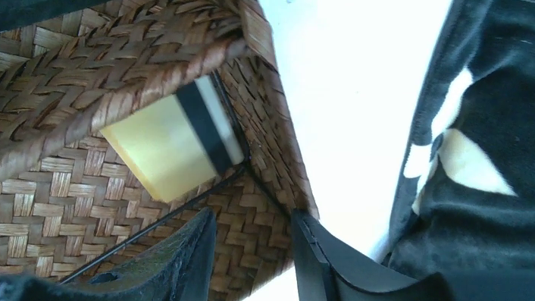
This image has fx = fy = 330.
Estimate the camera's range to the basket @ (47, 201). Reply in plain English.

I'd say 6.5 inches.

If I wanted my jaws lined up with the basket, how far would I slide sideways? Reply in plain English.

4.1 inches left, approximately.

